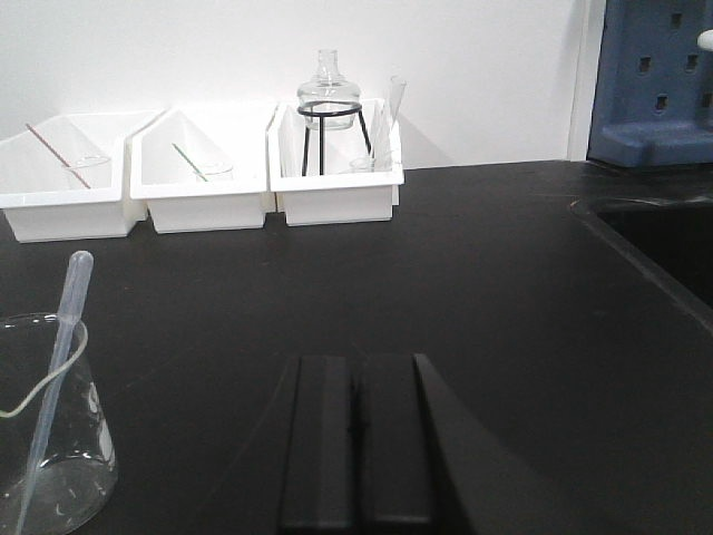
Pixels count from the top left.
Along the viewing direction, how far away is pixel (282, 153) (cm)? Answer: 66.1 cm.
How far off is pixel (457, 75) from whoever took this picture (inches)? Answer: 31.6 in.
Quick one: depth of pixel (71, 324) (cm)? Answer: 28.5 cm.
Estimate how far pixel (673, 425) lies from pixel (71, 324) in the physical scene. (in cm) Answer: 35.1 cm.
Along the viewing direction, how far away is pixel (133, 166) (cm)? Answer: 62.2 cm.
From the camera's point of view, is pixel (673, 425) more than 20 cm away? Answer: Yes.
